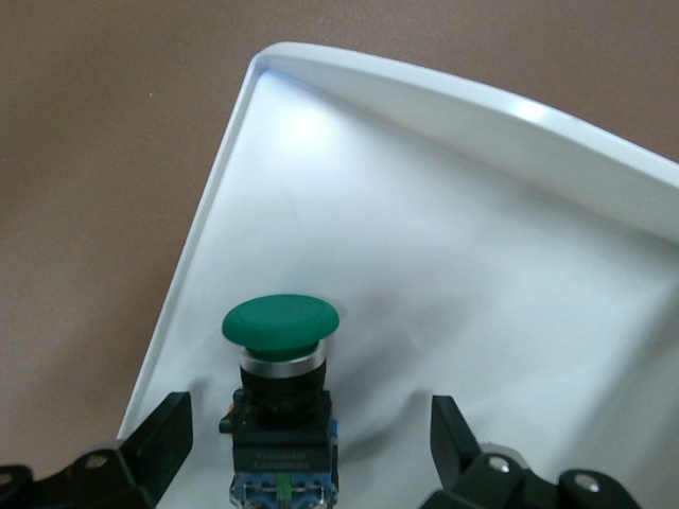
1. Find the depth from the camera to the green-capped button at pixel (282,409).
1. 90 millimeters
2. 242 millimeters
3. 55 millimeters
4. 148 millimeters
4
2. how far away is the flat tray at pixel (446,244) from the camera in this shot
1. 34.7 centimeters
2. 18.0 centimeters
2
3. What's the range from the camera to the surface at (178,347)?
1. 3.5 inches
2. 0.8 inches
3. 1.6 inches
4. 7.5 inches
4
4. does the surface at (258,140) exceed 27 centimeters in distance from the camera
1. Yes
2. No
2
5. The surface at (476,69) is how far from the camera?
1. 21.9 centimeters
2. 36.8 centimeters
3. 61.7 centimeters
1
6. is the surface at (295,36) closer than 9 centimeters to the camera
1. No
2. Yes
1
